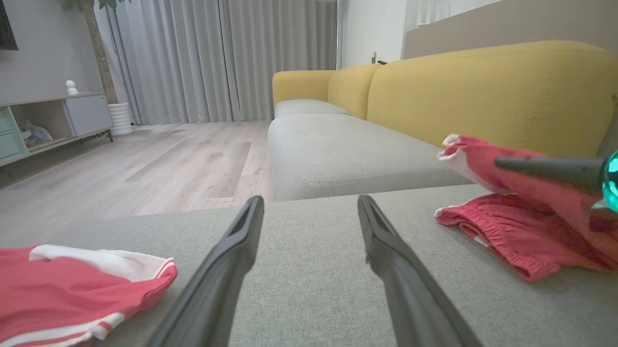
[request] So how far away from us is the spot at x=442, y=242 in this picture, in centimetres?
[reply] It's roughly 28.1 centimetres from the lens.
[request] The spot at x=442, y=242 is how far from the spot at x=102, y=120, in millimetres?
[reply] The distance is about 2977 millimetres.
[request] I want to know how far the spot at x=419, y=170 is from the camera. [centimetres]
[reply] I'd estimate 65.3 centimetres.
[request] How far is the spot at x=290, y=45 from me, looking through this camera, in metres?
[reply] The camera is 3.240 metres from the spot at x=290, y=45.
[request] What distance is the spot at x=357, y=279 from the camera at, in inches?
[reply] Close to 9.2 inches.
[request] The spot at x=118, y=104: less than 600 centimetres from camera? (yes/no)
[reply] yes
